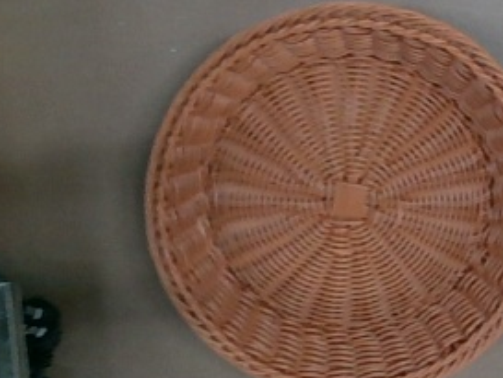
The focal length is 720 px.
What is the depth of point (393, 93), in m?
0.54
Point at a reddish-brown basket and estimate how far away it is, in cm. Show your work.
Location: (350, 177)
Edges: (208, 343), (492, 59)
Size in pixels = √((492 - 208)² + (343 - 59)²) = 402 px
Physical size ≈ 29.3 cm
Distance = focal length × physical size / size in pixels = 720 × 29.3 / 402 = 52.5 cm
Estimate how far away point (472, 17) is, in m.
0.54
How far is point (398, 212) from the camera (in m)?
0.56
